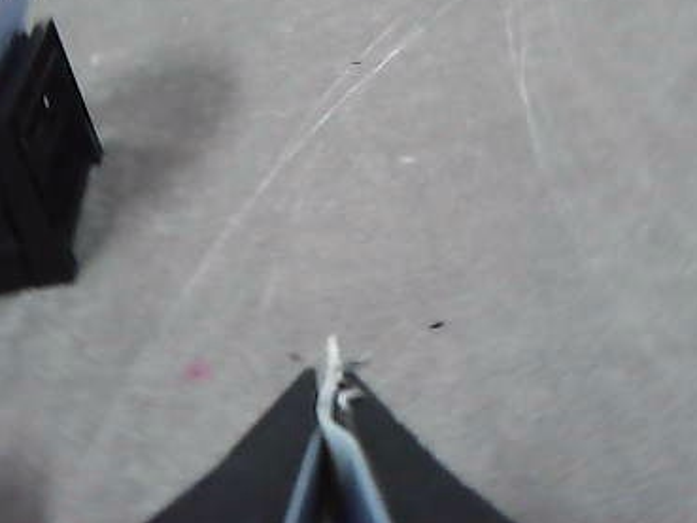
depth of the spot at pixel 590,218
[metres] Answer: About 0.347 m.
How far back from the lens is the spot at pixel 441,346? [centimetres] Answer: The camera is 30.3 cm from the spot at pixel 441,346.
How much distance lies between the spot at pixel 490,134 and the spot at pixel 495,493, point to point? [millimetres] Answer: Roughly 208 mm.
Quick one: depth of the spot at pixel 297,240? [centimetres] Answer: I'd estimate 36.8 cm.
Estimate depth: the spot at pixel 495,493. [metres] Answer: Close to 0.252 m.
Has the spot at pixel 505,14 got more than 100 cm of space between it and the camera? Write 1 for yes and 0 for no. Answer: 0
